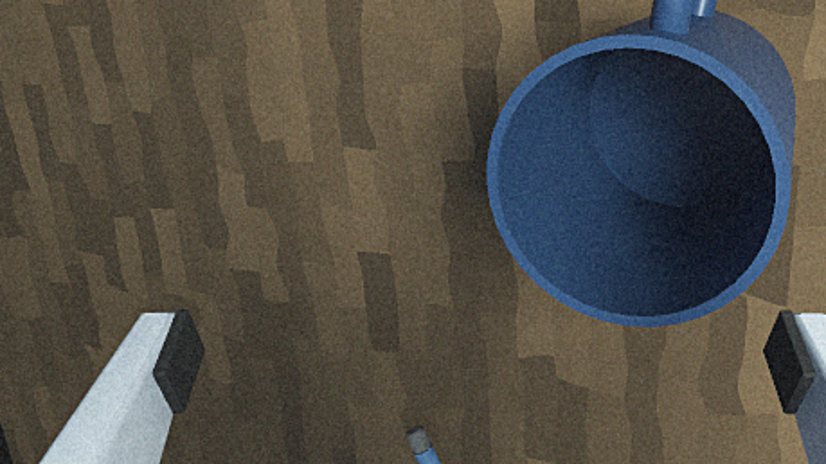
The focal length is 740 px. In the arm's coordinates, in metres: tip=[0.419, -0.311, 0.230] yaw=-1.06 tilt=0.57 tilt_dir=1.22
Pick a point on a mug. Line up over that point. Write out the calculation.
Mug: at (652, 148)
Where the gripper would land: (646, 140)
Offset right in the picture ≈ 0.003 m
Offset up in the picture ≈ -0.004 m
Picture right, in the arm's axes = (cos(yaw), sin(yaw)) = (cos(-1.06), sin(-1.06)) = (0.489, -0.872)
Picture up, in the arm's axes = (-sin(yaw), cos(yaw)) = (0.872, 0.489)
Move = offset right · picture right + offset up · picture up = 0.003 · (0.489, -0.872) + (-0.004) · (0.872, 0.489) = (-0.002, -0.005) m
Target = tip + move = (0.419, -0.311) + (-0.002, -0.005) = (0.417, -0.316) m
Distance to move = √((-0.002)² + (-0.005)²) = 0.005 m
Lined up to begin with (within 0.02 m)? 0.005 < 0.02, so yes
